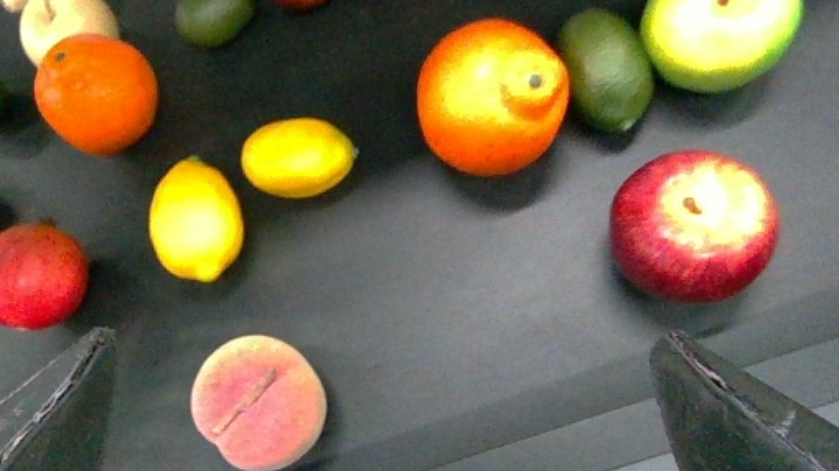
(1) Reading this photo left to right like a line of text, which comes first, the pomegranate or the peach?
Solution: the pomegranate
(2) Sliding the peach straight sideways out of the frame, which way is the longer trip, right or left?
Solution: right
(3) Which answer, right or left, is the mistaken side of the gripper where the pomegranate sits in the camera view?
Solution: right
